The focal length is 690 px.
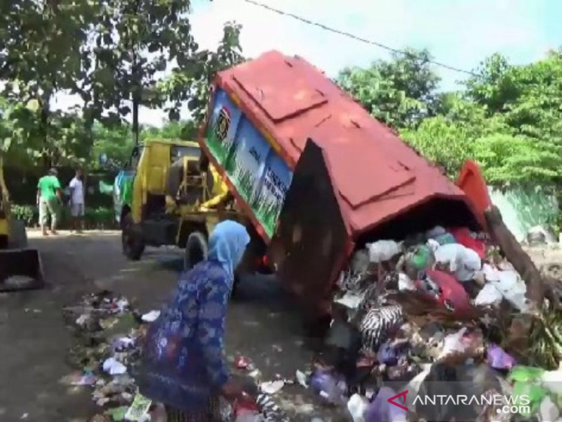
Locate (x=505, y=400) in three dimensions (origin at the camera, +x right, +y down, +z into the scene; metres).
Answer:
(1.27, 1.07, 3.89)

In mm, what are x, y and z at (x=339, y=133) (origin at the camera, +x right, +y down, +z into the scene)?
(557, -733, 6526)

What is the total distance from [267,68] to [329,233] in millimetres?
2806

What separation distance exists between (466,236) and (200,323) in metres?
3.18

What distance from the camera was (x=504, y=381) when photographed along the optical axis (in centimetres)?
411

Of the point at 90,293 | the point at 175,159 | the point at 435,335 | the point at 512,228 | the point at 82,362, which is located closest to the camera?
the point at 435,335

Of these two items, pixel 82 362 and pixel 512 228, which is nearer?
pixel 82 362

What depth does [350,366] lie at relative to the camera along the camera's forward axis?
5.17 meters

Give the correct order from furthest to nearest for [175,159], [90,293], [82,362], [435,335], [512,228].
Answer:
[512,228] > [175,159] > [90,293] > [82,362] > [435,335]

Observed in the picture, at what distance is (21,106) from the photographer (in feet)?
48.1

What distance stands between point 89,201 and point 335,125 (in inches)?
624

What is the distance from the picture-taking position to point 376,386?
463 cm

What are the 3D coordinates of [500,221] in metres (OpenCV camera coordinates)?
(1.76, 0.09, 5.57)

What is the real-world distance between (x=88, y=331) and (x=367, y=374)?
10.0 feet

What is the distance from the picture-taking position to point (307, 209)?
19.4 ft

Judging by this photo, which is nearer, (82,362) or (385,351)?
(385,351)

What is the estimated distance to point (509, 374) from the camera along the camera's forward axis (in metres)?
4.26

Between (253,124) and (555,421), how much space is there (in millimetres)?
4361

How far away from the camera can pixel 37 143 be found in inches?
704

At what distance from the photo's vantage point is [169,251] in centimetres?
1247

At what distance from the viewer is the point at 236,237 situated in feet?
10.5

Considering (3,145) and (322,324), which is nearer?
(322,324)

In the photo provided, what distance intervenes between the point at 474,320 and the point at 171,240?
5.13m
